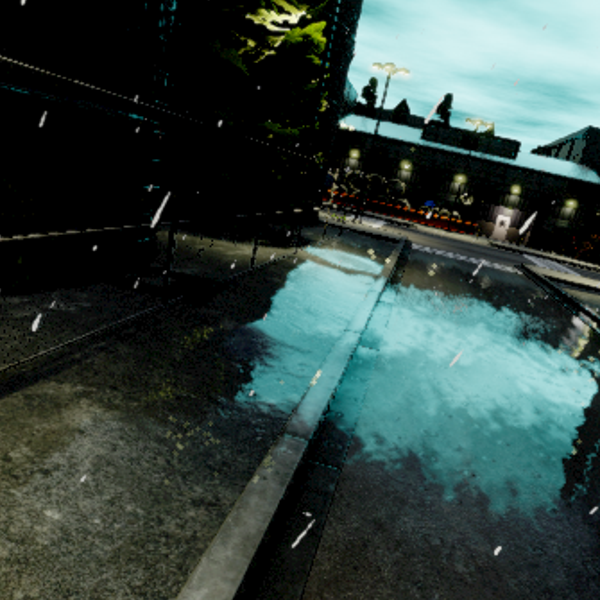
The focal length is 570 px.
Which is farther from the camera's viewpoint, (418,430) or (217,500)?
(418,430)

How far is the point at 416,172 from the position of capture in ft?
218

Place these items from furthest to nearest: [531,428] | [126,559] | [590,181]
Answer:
1. [590,181]
2. [531,428]
3. [126,559]

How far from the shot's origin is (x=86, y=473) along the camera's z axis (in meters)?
4.93

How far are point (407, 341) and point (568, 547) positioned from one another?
6.98 m

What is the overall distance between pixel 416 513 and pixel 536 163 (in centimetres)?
6930

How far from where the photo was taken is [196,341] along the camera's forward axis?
9182mm

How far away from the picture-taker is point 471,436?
763 cm

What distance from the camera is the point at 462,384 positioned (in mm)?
9907

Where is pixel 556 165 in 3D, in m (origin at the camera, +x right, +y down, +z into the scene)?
(29.65, -14.97, 68.99)

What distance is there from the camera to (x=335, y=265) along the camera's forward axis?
20.8m

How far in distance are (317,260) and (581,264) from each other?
39.2 m

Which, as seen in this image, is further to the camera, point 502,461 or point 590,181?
point 590,181

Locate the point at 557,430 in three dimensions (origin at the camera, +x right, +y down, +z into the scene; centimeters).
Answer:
(399, 203, 856)

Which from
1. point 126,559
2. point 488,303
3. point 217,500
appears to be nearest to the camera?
point 126,559

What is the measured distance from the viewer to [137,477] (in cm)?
519

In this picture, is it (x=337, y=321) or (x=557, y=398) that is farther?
(x=337, y=321)

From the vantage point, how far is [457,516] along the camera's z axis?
17.9 feet

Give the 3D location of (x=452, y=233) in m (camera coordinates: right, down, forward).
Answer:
(14.76, -6.03, 56.79)

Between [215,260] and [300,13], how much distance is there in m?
10.4

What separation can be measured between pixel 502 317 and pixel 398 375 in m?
8.96

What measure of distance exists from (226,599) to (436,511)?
9.21ft

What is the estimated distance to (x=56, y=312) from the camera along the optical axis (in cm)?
878
